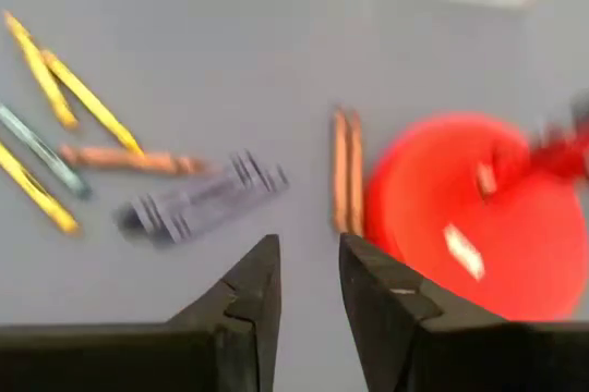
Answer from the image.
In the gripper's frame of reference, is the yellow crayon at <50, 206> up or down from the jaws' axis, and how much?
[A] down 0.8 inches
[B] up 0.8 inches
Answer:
[A] down 0.8 inches
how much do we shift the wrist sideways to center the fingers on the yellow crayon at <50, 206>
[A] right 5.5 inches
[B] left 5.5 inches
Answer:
[B] left 5.5 inches
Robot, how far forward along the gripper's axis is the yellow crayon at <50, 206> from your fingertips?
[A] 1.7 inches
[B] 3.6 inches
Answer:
[B] 3.6 inches
